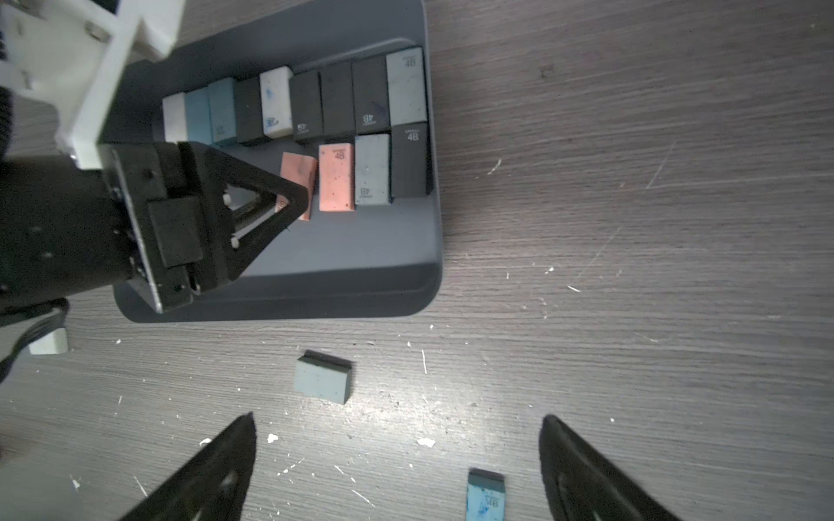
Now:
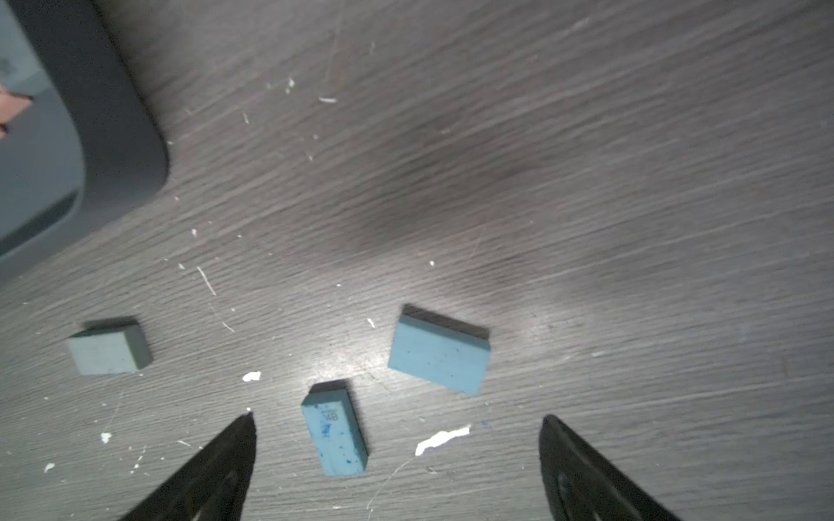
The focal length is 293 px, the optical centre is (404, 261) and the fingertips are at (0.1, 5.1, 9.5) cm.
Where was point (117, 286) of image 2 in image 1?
[348, 337]
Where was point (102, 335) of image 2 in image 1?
[328, 369]
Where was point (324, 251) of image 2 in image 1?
[529, 378]
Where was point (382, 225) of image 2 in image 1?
[582, 379]
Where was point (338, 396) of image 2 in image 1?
[500, 487]
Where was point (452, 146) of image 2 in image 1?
[655, 351]
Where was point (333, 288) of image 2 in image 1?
[524, 406]
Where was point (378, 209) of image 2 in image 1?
[583, 369]
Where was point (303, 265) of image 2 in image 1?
[508, 381]
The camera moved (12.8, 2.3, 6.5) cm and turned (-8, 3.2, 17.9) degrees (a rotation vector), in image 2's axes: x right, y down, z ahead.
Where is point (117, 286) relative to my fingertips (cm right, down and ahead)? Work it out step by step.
Match in image 1: (348, 337)
Lens distortion: small
Corrected for the turn = (348, 337) rotated by (8, -3.2, -17.9) degrees = (352, 311)
Disparity in x = 352 - 117 = 235 px
Pixels from centre = 352 - 404 = -52 px
Depth = (focal length * move right - pixels from centre * move ahead) / disparity = (293 * 12.8 - (-52) * 6.5) / 235 = (3750.4 - (-338)) / 235 = 4088.4 / 235 = 17.4 cm
Right of the camera = (x - centre x) * depth / focal length = (117 - 404) * 17.4 / 293 = -17.0 cm
Down from the camera = (y - centre y) * depth / focal length = (286 - 261) * 17.4 / 293 = 1.5 cm
Offset = (right, down, depth) - fingertips = (-17.0, 1.5, 17.4) - (0.1, 5.1, 9.5) = (-17.1, -3.6, 7.9) cm
Would closing now pinch that exact spot? no
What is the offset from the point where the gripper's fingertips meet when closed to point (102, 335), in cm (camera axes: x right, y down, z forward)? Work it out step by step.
Match in image 1: (328, 369)
Lens distortion: small
Corrected for the turn = (328, 369) rotated by (8, -3.2, -17.9) degrees = (344, 346)
Disparity in x = 344 - 102 = 242 px
Pixels from centre = 344 - 404 = -60 px
Depth = (focal length * move right - pixels from centre * move ahead) / disparity = (293 * 12.8 - (-60) * 6.5) / 242 = (3750.4 - (-390)) / 242 = 4140.4 / 242 = 17.1 cm
Right of the camera ≈ -17.7 cm
Down from the camera ≈ 4.0 cm
Offset = (right, down, depth) - fingertips = (-17.7, 4.0, 17.1) - (0.1, 5.1, 9.5) = (-17.8, -1.1, 7.6) cm
Would closing now pinch that exact spot? no
